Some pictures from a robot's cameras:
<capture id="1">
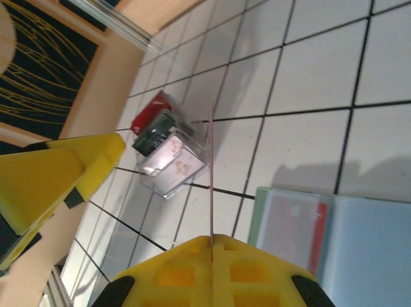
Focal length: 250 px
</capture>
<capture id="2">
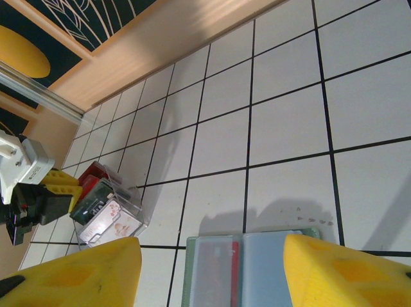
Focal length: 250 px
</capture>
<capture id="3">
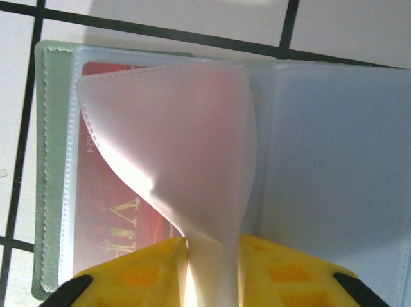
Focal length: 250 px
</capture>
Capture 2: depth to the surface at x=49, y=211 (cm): 34.5
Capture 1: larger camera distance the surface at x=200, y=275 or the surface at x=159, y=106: surface at x=159, y=106
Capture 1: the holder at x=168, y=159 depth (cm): 36.0
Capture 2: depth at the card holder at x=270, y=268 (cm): 24.4
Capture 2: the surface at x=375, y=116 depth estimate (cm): 25.3
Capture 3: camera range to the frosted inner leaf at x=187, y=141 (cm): 9.2
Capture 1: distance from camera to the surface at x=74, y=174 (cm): 12.0
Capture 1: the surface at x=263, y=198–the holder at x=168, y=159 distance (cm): 15.4
